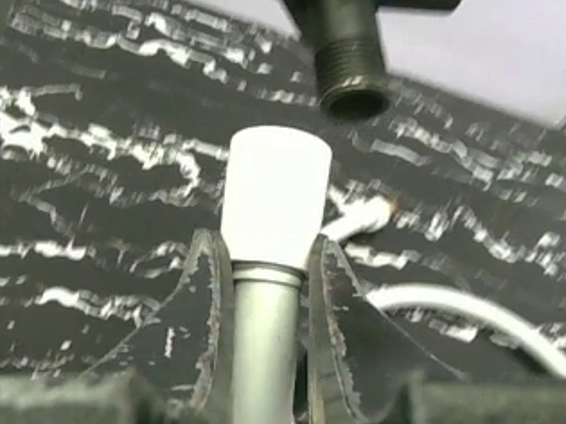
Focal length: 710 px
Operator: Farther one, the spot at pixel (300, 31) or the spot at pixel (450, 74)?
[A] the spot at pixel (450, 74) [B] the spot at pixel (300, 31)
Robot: A
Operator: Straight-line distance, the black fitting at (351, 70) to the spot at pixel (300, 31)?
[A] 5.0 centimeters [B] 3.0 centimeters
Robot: B
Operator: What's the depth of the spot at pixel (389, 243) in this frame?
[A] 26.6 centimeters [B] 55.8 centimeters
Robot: B
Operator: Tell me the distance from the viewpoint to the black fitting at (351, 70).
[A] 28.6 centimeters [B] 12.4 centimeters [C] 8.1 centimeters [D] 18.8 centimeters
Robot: D
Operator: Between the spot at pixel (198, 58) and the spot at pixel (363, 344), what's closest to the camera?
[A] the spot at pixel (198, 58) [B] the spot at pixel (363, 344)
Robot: B
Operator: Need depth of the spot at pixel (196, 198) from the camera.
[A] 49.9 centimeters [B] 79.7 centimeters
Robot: A
